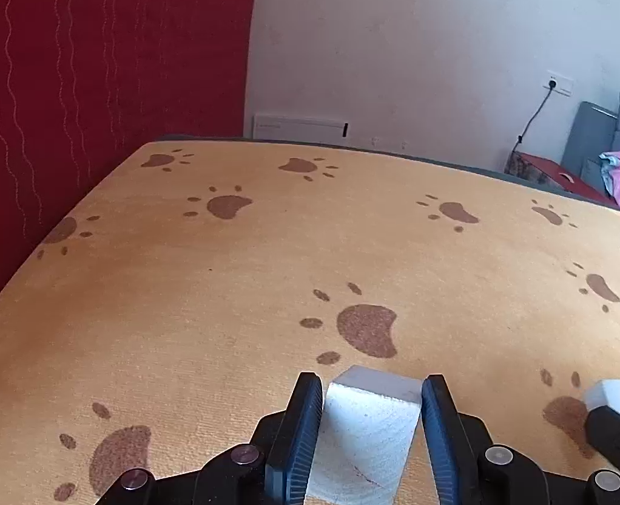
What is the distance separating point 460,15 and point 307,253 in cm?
150.2

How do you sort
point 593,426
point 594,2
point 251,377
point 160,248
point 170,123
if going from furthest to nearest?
point 594,2 > point 170,123 > point 160,248 > point 251,377 > point 593,426

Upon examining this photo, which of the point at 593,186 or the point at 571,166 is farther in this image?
the point at 571,166

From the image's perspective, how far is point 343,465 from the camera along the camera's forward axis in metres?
0.103

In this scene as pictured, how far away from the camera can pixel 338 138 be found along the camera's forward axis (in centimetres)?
156.5

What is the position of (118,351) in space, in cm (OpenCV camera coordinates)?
(-10.9, 5.1, 18.5)

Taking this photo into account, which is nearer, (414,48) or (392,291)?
(392,291)

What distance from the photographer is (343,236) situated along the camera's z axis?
0.964 ft

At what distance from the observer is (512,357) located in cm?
20.0

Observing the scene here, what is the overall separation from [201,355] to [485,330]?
173 mm

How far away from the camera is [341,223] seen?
30.9cm

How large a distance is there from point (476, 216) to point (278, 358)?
0.255 metres

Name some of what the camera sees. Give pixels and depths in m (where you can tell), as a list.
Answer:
- red curtain (34, 56)
- small white block (368, 439): 0.101 m
- orange paw-print tablecloth (246, 270): 0.251 m

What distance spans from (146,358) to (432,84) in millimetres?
1560

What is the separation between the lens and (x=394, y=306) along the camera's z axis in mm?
231

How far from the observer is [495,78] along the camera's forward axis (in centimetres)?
135.9

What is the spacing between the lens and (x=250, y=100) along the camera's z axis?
58.38 inches

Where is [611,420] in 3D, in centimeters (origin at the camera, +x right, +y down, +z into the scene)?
(11.6, 6.4, 10.0)
